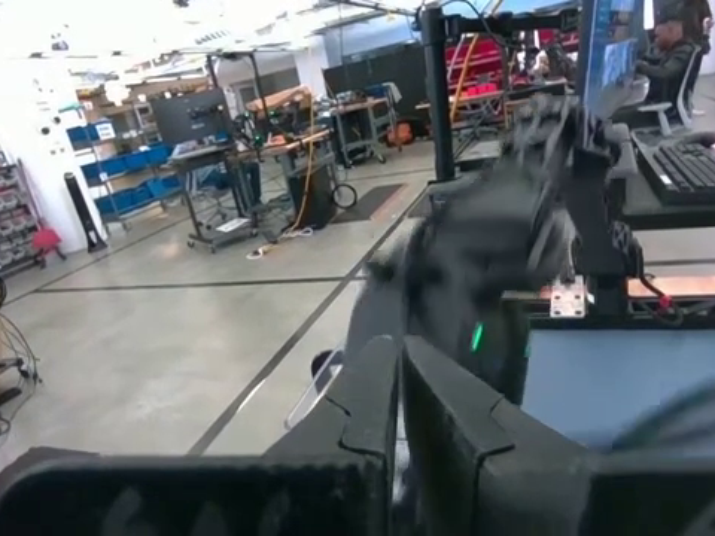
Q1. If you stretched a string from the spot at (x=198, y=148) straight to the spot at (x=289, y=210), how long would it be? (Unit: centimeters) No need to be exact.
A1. 116 centimeters

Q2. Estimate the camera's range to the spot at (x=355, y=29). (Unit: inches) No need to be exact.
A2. 227 inches

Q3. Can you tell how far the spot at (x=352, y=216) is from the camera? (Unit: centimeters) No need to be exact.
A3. 502 centimeters

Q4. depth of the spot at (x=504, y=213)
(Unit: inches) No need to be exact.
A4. 11 inches

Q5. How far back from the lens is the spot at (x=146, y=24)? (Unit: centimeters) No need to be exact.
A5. 549 centimeters

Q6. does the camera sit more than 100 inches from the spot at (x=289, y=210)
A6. yes

